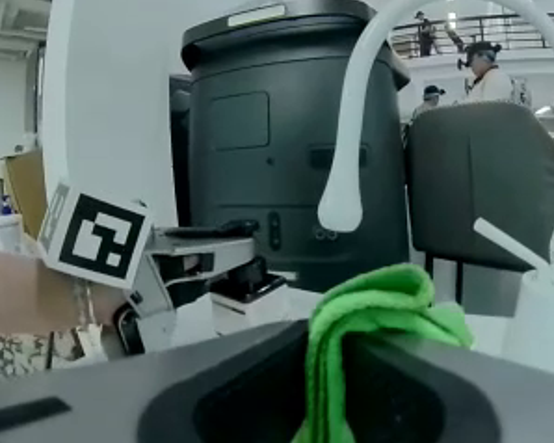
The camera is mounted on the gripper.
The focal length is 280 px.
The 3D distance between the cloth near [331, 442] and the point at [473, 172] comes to 67 cm.
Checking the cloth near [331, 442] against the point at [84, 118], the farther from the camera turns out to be the point at [84, 118].
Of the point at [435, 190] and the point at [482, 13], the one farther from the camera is the point at [482, 13].
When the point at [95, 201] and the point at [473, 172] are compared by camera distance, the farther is the point at [473, 172].
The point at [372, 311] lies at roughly 8 cm from the camera.
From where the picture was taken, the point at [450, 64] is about 404 cm away.
